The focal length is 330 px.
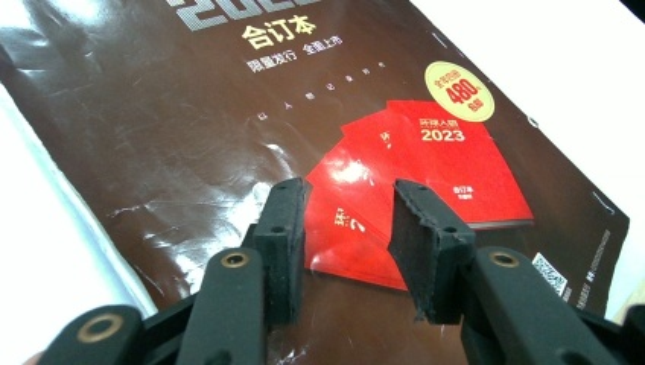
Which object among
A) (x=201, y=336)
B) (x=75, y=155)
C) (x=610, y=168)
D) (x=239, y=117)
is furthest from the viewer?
(x=610, y=168)

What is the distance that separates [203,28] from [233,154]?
0.064 metres

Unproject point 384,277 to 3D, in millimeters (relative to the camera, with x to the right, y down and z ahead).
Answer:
(20, 31, 107)

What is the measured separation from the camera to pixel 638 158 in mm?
229

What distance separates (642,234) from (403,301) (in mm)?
168

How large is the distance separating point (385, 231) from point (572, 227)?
11.2cm

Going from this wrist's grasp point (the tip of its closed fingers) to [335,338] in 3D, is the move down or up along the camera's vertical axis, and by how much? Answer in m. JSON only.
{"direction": "down", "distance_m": 0.040}

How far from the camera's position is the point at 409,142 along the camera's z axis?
150 mm

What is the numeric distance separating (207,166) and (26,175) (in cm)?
5.1

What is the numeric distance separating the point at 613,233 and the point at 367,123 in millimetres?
142

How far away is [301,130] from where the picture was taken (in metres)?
0.133

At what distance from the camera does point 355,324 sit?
10.3 centimetres

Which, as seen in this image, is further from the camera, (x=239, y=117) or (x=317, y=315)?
(x=239, y=117)

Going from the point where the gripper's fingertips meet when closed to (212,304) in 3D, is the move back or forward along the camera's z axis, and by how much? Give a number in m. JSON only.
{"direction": "back", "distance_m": 0.060}

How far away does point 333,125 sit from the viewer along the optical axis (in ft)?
0.459

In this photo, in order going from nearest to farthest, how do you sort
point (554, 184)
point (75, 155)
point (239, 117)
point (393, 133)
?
point (75, 155) → point (239, 117) → point (393, 133) → point (554, 184)

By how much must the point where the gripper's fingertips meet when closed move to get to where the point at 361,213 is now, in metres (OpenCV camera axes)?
(0.004, 0.004, 0.005)

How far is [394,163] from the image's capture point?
0.459 ft

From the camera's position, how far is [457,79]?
19.0 cm

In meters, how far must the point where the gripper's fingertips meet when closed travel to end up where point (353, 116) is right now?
0.050

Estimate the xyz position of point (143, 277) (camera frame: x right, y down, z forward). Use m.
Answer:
(-0.049, 0.026, 0.090)

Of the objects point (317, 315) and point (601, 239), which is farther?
point (601, 239)

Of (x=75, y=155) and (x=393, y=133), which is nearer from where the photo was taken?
(x=75, y=155)

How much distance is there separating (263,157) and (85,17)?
8.6 cm

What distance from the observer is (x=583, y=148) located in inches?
8.30

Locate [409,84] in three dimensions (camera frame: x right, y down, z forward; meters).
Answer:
(0.046, -0.051, 0.172)

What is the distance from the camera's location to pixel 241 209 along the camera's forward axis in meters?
0.109
